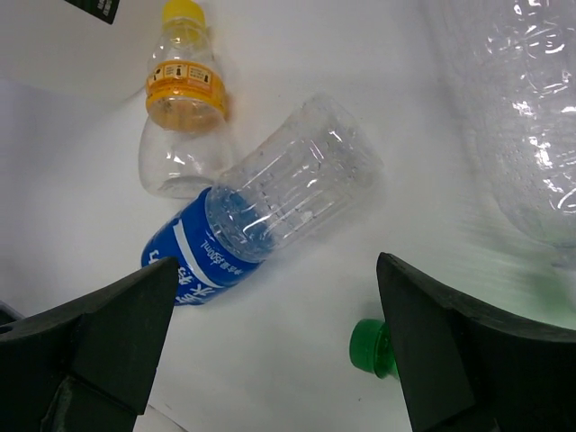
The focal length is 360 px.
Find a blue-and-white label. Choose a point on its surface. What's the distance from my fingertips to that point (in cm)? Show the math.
Where the fingertips would meet: pixel (277, 264), depth ≈ 14.9 cm
Blue-and-white label: pixel (209, 270), depth ≈ 21.2 cm
Forward = object depth - fingertip depth = 21.2 - 14.9 = 6.3 cm
Right of the fingertips ≈ -4.3 cm
Down from the fingertips ≈ 1.2 cm
Distance = √(forward² + right² + down²) = √(6.3² + (-4.3)² + 1.2²) = 7.7 cm
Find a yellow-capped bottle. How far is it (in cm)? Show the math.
Pixel: (184, 143)
Edge pixels: (146, 95), (225, 103)
Size in the image = √((225 - 146)² + (103 - 95)²) = 79 px
Real size ≈ 5.3 cm
Distance = focal length · real size / size in the image = 360 · 5.3 / 79 = 24.2 cm
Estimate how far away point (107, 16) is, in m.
0.251
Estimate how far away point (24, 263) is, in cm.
41.1
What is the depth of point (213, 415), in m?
0.280
